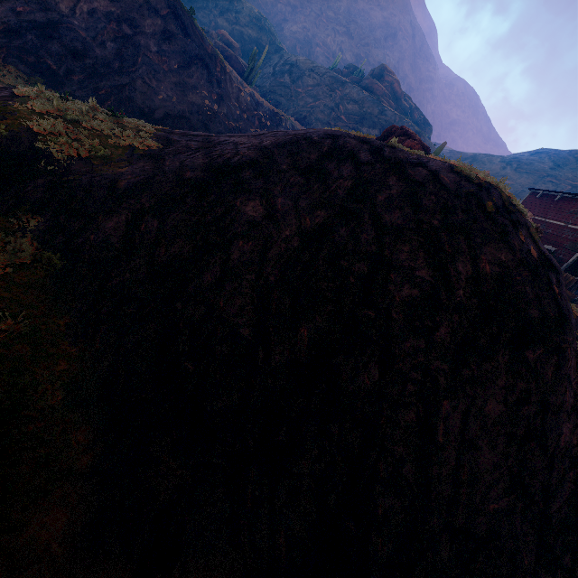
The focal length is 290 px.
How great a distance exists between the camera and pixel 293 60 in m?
51.2

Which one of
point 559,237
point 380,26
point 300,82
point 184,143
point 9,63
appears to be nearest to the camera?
point 184,143

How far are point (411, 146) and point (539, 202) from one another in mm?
15567

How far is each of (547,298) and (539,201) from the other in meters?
22.2

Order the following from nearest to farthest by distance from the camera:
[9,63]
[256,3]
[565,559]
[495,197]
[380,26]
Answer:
[565,559], [495,197], [9,63], [256,3], [380,26]

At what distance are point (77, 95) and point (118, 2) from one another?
7.85m

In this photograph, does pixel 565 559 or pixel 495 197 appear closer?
pixel 565 559

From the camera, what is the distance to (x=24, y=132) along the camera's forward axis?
838cm

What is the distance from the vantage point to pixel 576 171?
51375 millimetres

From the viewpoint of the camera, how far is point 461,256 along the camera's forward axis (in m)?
6.93

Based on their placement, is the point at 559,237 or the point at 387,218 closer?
the point at 387,218

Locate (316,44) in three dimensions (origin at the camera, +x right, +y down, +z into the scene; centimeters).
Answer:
(640, -5674, 6712)

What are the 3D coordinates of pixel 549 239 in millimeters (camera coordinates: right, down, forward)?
(18088, -3417, 20062)

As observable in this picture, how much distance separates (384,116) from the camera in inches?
1762

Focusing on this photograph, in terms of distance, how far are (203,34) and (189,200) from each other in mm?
28204

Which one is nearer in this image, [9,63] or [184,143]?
[184,143]

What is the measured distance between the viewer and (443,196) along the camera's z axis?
807 centimetres

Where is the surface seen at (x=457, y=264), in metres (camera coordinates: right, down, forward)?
(4.00, -0.59, 6.87)

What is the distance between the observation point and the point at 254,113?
30688mm

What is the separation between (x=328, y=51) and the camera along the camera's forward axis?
67.4 metres

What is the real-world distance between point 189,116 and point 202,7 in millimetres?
48609

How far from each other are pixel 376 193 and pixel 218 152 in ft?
20.1

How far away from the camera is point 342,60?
67312mm
